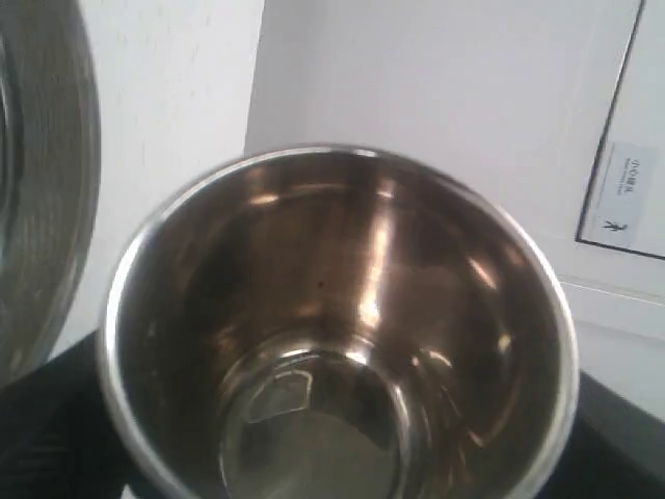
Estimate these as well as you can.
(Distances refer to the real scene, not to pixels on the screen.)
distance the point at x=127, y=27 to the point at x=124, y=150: 7.1 cm
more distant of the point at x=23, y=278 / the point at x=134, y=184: the point at x=134, y=184
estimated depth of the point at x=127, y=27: 29.8 cm
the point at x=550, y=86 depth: 80.3 cm
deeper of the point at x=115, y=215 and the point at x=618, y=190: the point at x=618, y=190
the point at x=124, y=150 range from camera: 31.5 cm
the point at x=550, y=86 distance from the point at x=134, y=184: 69.1 cm
